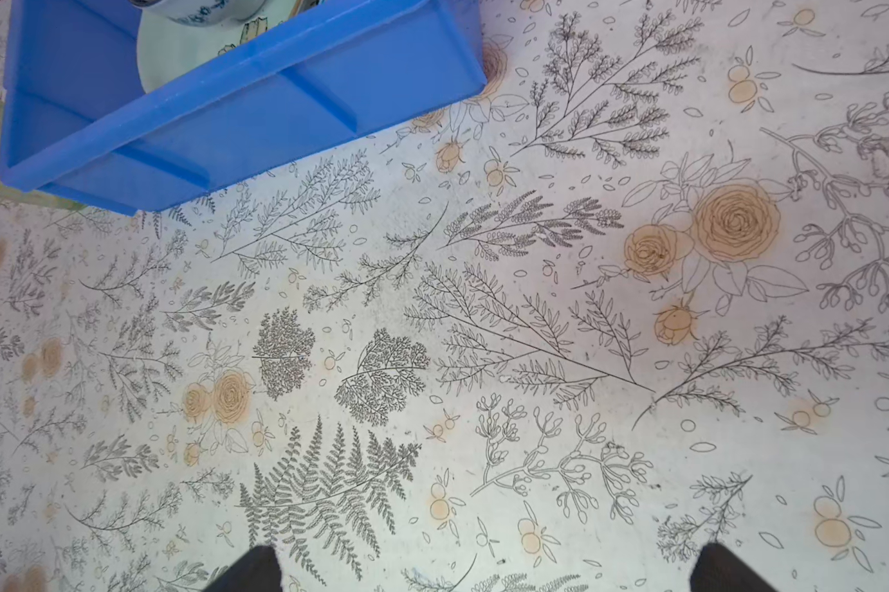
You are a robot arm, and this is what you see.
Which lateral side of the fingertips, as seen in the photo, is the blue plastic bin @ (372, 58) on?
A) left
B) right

A) left

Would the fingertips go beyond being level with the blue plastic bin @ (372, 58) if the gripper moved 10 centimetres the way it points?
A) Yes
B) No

B) No

